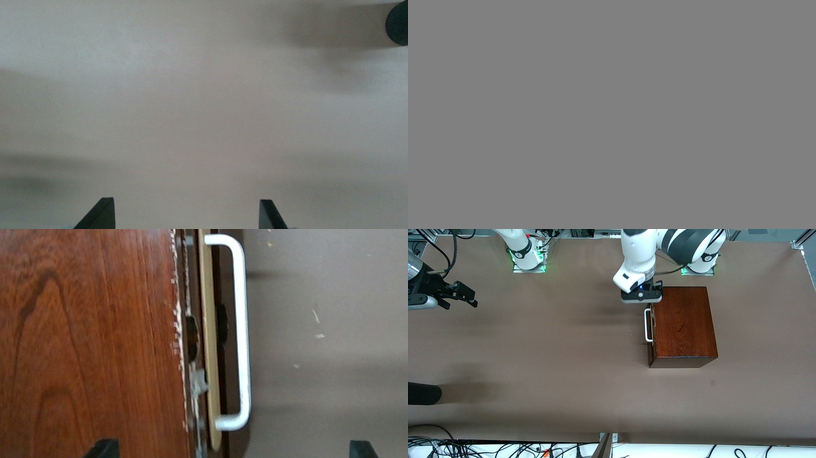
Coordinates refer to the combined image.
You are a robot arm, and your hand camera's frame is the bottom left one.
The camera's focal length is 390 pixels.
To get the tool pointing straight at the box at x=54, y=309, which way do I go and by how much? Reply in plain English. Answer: The lateral and vertical move bringing the gripper in line with the box at x=54, y=309 is 143 millimetres left and 45 millimetres up.
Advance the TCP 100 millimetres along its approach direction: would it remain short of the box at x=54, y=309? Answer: Yes
